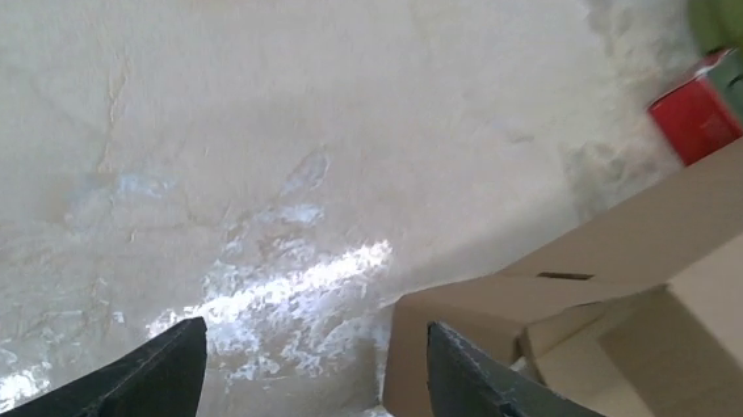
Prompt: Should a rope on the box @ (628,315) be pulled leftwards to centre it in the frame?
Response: yes

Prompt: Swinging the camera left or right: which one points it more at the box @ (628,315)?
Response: right

